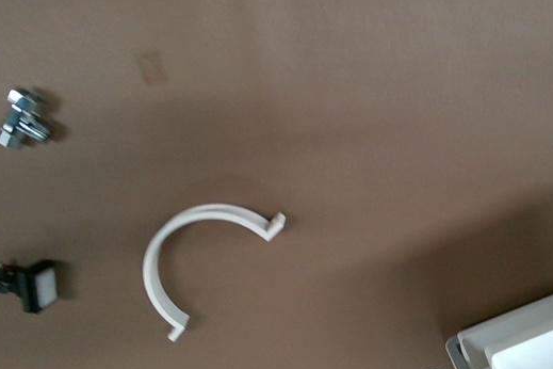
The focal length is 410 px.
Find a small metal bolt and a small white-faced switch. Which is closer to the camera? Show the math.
Small metal bolt: pixel (23, 118), depth: about 38.4 cm
Small white-faced switch: pixel (28, 287), depth: about 43.0 cm
Depths: 38.4 < 43.0
Closer: small metal bolt
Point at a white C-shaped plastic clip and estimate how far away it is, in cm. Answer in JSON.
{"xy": [156, 254], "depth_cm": 45.2}
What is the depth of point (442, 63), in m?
0.406
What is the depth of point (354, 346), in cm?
52.5
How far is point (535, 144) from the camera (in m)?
0.444
